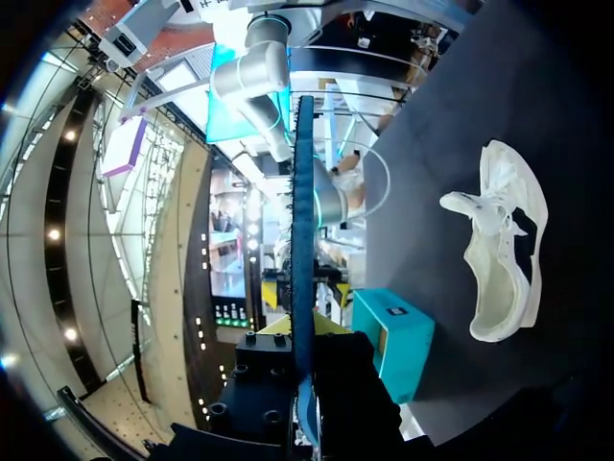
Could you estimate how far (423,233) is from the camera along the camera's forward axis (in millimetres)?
498

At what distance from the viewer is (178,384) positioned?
4.017 m

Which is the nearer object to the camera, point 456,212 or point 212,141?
point 456,212

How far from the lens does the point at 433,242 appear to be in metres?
0.450

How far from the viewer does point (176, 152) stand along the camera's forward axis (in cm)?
466.2

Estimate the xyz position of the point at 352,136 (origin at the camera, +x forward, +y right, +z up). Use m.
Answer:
(3.865, 1.005, 2.087)

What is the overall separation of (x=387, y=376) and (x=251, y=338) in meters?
0.506

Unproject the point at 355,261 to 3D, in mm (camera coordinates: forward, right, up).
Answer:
(2497, 635, -332)

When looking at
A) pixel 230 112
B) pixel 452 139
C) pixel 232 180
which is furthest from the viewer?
pixel 232 180

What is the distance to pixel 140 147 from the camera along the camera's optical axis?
3206mm

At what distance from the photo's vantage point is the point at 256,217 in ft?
21.772

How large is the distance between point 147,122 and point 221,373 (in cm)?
832.8

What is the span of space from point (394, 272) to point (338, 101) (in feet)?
8.399

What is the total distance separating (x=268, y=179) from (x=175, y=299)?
467.6cm

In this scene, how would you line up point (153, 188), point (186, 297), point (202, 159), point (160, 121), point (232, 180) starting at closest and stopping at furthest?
point (160, 121), point (153, 188), point (186, 297), point (202, 159), point (232, 180)

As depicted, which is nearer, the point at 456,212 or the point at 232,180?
the point at 456,212

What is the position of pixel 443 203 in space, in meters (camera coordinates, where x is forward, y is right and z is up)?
(0.194, 0.161, 0.038)

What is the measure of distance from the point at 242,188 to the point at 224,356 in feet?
20.151

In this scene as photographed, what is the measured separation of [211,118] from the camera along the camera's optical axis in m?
1.240

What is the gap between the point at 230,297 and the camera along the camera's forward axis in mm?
6412

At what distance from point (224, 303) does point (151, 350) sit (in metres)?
3.127

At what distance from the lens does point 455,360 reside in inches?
11.43

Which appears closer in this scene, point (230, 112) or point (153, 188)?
point (230, 112)
